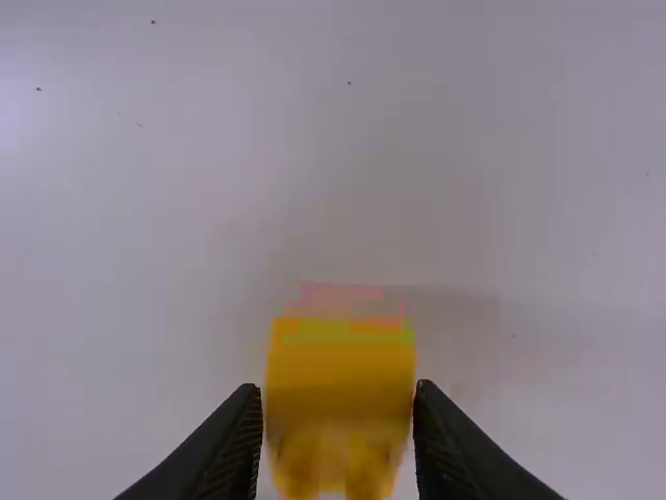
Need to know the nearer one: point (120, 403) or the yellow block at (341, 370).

The yellow block at (341, 370) is the nearer one.

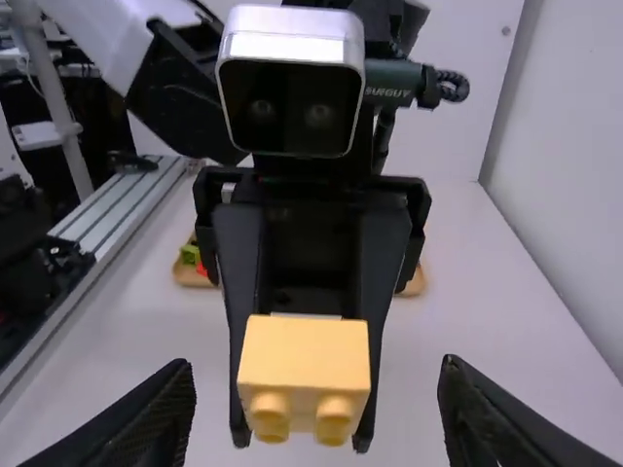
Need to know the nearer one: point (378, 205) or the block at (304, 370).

The block at (304, 370) is the nearer one.

